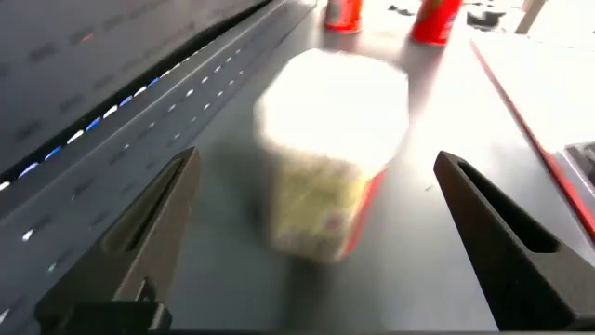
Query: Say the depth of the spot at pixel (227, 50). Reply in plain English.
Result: The spot at pixel (227, 50) sits 11.1 in from the camera.
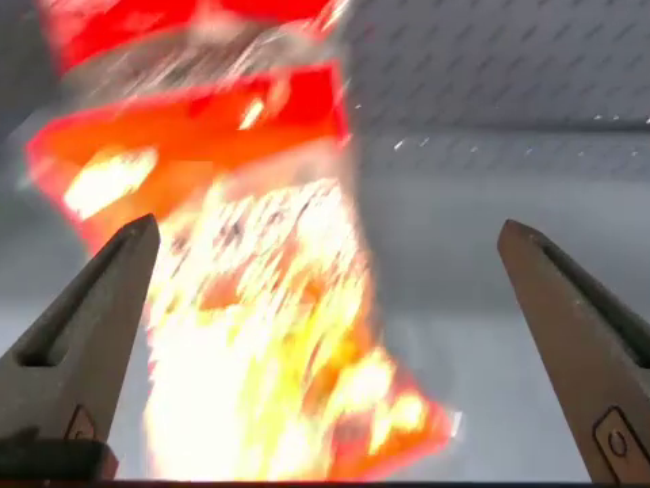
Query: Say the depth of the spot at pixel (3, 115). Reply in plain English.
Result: The spot at pixel (3, 115) sits 14.3 in from the camera.
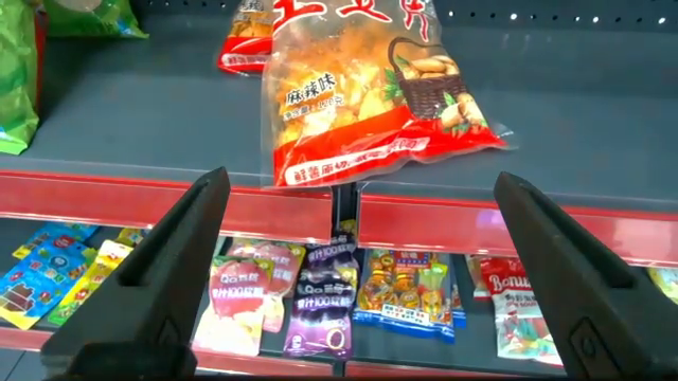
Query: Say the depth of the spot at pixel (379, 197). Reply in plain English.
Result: The spot at pixel (379, 197) sits 9.4 in from the camera.
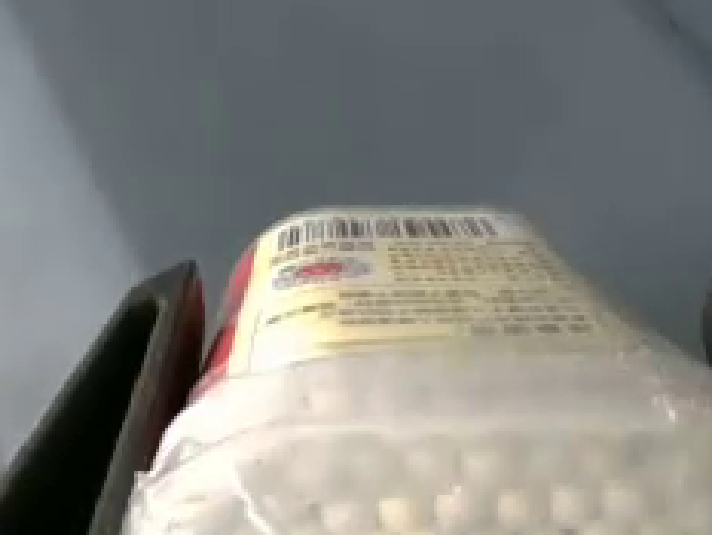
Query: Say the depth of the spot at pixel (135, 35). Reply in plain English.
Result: The spot at pixel (135, 35) sits 11.9 in from the camera.
